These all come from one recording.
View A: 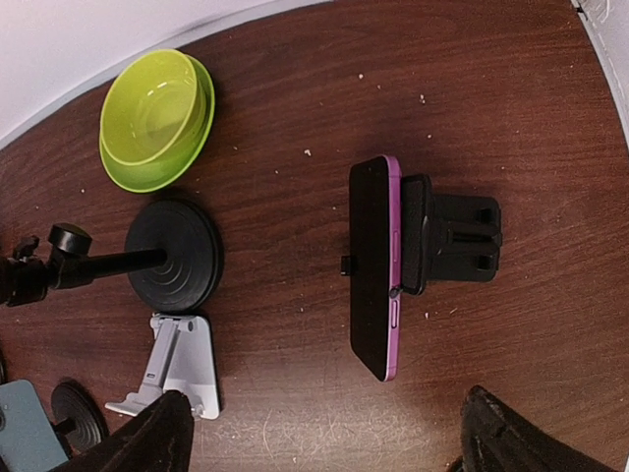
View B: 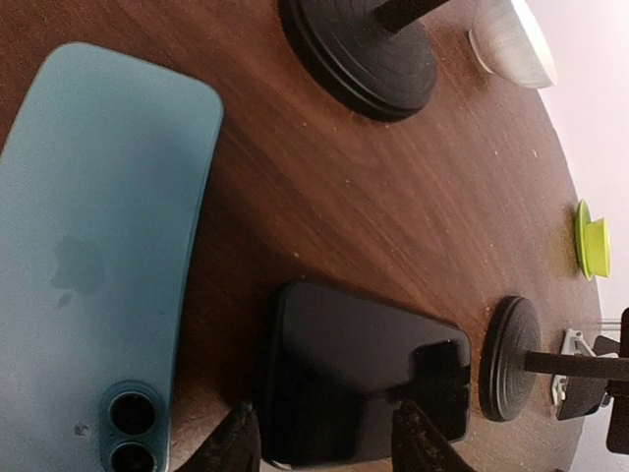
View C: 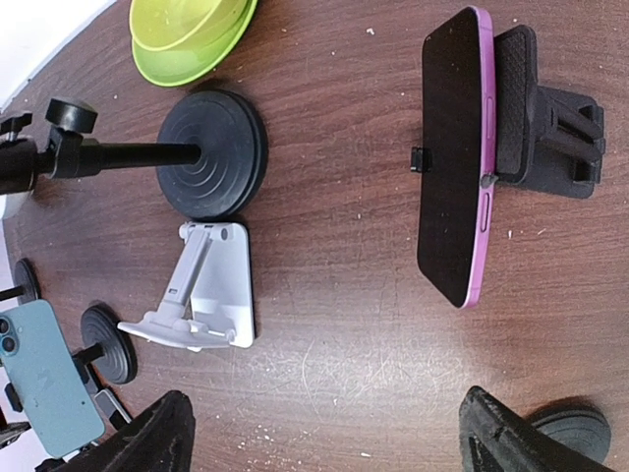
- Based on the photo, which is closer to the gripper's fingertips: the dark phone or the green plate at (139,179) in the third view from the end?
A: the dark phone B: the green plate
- A
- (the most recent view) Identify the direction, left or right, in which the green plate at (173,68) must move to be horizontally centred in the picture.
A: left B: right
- B
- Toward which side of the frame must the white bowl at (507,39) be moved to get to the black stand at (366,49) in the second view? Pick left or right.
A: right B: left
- B
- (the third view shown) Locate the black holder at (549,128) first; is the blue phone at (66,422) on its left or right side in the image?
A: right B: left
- B
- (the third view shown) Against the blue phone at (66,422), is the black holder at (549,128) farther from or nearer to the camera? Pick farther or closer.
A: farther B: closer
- B
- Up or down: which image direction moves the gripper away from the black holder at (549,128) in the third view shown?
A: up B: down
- B
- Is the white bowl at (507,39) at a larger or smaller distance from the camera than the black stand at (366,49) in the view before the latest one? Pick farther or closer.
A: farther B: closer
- A
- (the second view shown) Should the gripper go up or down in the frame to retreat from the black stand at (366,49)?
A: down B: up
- A
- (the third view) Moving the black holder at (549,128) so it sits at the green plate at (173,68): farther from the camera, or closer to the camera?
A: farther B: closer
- A
